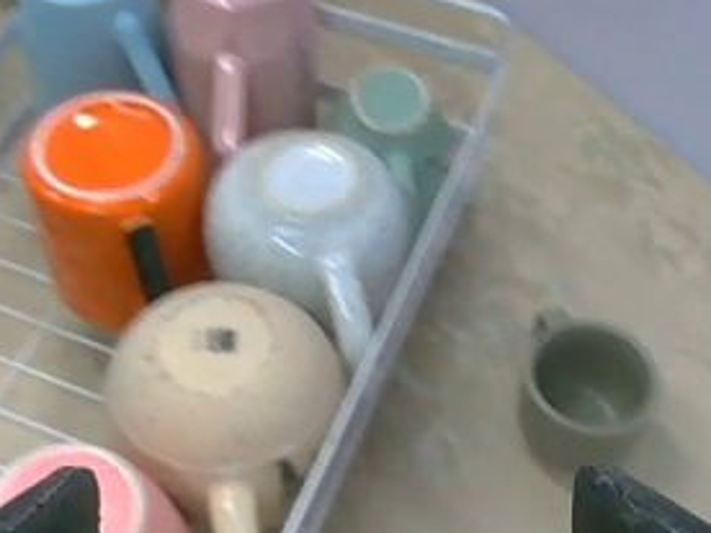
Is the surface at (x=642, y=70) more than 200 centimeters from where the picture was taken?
No
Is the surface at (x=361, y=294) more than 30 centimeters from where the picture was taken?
Yes
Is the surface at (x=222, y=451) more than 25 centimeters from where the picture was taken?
Yes
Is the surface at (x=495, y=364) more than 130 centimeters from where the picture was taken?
No
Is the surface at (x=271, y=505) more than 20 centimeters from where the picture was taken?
Yes
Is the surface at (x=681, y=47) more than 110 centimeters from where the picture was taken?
No
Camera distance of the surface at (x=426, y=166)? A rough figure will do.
53 centimeters
